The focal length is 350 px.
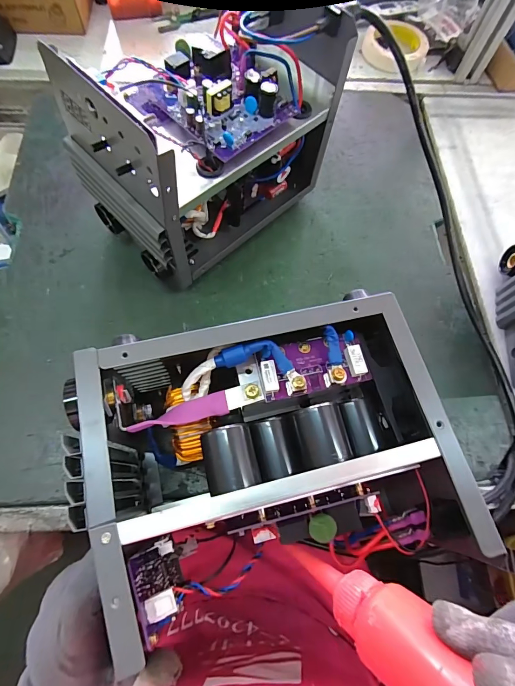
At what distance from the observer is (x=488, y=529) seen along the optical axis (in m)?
0.208

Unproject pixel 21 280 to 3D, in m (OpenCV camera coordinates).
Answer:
(-0.279, -0.074, 0.413)

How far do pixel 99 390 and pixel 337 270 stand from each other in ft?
1.058

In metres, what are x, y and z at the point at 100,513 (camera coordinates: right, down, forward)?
(-0.090, 0.097, 0.199)

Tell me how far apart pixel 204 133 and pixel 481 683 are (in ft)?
1.268

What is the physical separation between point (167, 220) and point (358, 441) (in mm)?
238

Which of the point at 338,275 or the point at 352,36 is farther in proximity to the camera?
the point at 338,275

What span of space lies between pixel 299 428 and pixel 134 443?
0.181 meters

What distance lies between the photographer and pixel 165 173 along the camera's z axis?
0.263m

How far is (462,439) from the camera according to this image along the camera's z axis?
0.376 metres

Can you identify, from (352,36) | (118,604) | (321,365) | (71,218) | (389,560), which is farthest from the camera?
(389,560)

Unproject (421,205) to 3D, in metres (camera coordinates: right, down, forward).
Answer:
(0.228, -0.191, 0.484)

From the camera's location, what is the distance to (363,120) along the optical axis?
54.5 centimetres

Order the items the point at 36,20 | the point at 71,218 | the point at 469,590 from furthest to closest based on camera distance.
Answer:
the point at 469,590, the point at 36,20, the point at 71,218

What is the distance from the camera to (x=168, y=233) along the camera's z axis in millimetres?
318

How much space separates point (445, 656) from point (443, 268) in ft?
1.358

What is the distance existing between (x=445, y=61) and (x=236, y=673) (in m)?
0.848

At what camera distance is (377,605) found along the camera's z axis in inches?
6.66

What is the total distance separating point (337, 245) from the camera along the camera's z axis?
17.97 inches

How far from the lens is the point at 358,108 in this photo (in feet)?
1.816

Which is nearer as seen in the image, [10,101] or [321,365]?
[321,365]

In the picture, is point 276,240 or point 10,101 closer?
point 276,240

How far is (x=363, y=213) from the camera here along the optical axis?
0.481 m
